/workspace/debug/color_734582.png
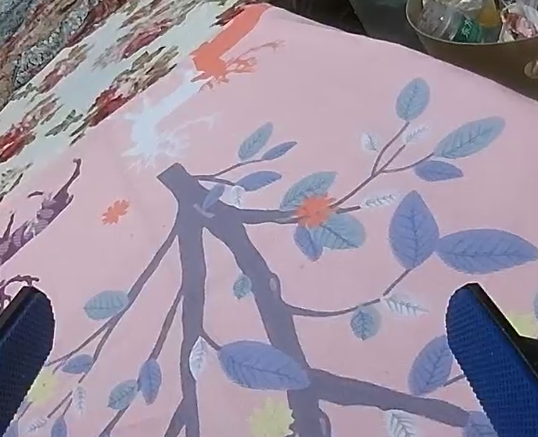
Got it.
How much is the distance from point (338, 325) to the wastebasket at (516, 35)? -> 30.4cm
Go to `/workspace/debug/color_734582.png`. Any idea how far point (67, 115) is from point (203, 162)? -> 68.9cm
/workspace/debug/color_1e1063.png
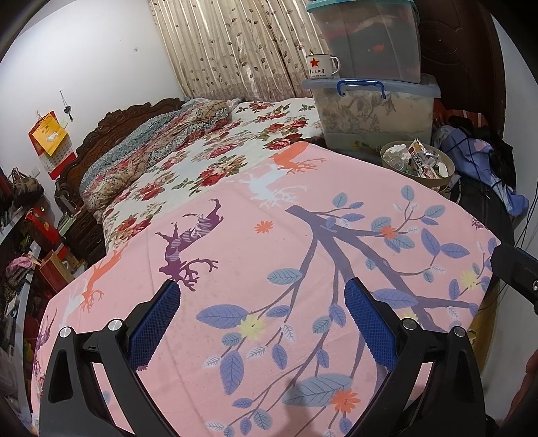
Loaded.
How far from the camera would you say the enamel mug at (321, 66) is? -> 50.4cm
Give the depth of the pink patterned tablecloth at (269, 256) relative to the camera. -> 30.5cm
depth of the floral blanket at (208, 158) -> 97.0cm
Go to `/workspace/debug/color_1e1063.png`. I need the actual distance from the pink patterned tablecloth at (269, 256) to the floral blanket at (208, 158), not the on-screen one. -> 81.8cm
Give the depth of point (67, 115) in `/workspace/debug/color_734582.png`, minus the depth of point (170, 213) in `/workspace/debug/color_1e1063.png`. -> 44.7cm
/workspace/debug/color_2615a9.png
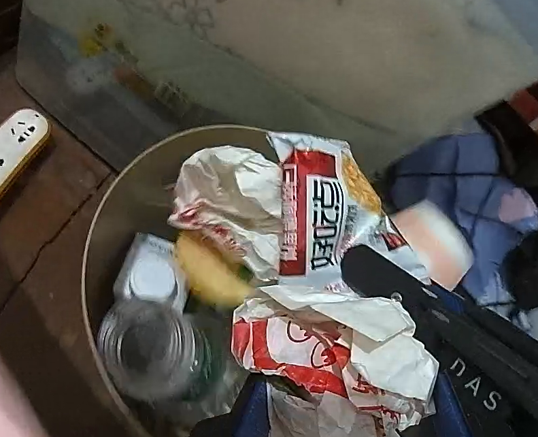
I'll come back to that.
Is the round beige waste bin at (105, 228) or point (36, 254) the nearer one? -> the round beige waste bin at (105, 228)
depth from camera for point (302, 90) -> 27.4cm
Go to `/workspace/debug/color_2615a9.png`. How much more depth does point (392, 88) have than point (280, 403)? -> 13.8cm
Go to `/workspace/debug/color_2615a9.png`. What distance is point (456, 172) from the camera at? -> 52.0cm
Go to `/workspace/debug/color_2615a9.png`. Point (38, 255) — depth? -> 36.9cm
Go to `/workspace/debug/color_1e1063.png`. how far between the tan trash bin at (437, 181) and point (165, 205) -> 84.8cm
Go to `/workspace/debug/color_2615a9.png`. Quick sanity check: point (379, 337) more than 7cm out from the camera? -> yes
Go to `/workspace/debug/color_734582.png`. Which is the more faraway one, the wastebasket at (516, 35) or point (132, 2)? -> point (132, 2)
